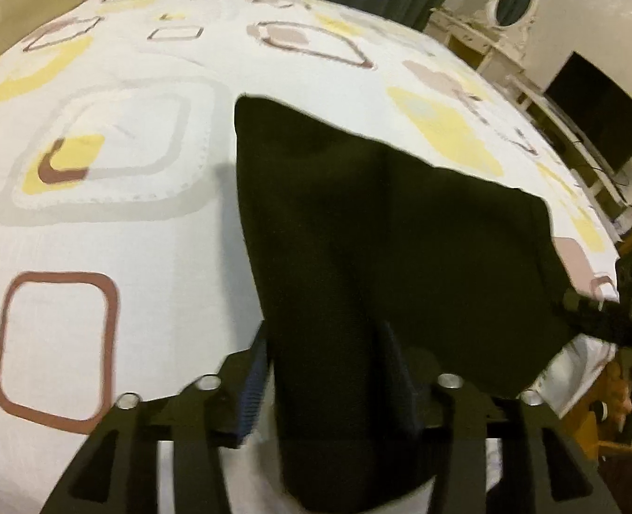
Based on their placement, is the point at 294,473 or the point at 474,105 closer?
the point at 294,473

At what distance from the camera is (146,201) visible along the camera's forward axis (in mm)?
177

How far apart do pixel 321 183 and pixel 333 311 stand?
84mm

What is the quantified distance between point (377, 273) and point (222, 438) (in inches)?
5.13

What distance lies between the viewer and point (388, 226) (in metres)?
0.19

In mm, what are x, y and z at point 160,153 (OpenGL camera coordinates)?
(-132, 86, -205)

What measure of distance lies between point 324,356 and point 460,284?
128mm

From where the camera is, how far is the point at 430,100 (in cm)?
44.6

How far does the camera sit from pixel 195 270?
163mm

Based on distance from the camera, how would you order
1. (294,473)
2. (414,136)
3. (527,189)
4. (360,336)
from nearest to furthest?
1. (294,473)
2. (360,336)
3. (414,136)
4. (527,189)

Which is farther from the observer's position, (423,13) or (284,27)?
(423,13)

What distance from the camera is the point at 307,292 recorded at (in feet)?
0.42

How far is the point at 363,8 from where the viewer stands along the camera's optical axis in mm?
1942

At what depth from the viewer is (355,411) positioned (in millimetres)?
100

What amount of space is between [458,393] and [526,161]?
620mm

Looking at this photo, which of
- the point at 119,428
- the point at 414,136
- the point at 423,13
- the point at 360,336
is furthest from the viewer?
the point at 423,13

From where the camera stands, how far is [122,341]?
0.416 feet

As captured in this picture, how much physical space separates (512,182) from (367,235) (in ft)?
1.17

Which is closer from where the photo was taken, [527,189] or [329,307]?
[329,307]

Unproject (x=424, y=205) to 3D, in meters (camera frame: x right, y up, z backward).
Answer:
(0.082, 0.039, -0.204)

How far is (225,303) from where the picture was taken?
15.8 centimetres

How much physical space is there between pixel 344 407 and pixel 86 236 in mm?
188

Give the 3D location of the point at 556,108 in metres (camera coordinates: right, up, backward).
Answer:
(1.645, 1.027, -1.253)
